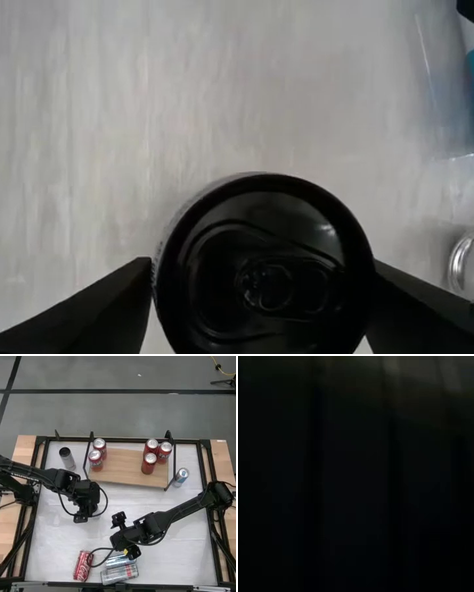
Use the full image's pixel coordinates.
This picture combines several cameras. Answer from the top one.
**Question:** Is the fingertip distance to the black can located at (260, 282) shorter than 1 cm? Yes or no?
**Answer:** no

